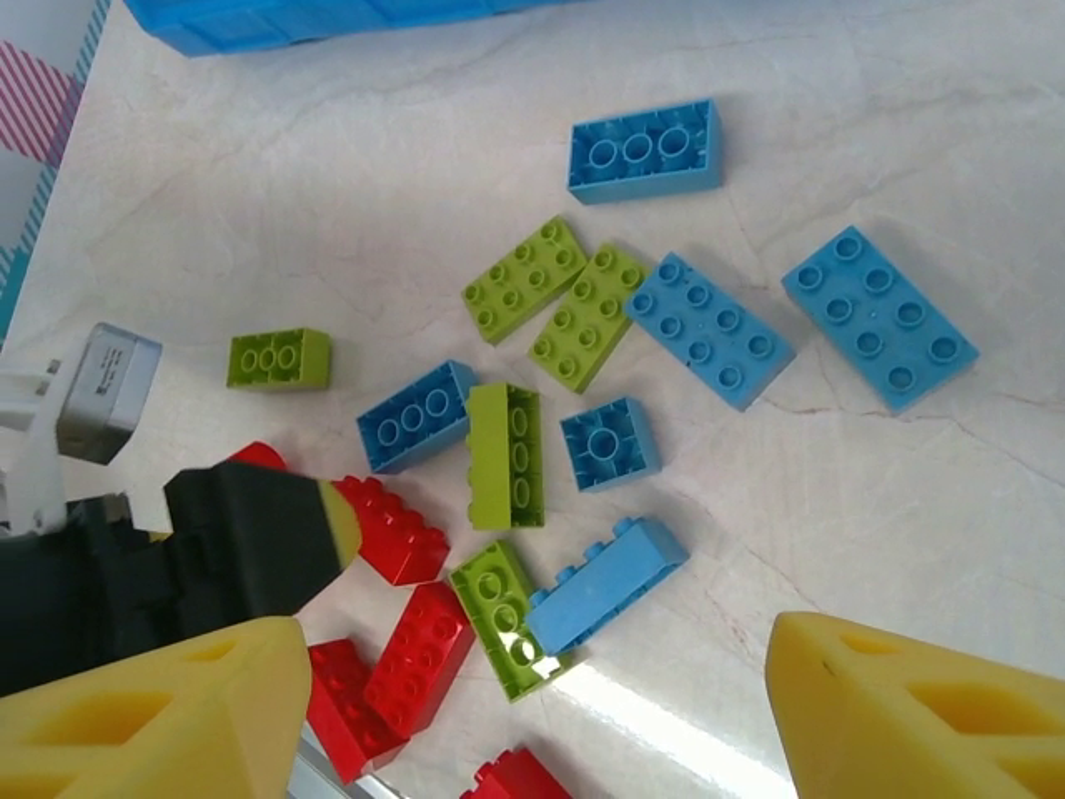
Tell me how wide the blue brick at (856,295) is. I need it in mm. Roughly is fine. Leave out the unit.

32

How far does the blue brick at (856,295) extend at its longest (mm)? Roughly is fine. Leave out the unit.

64

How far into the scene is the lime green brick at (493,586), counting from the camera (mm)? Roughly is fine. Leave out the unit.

301

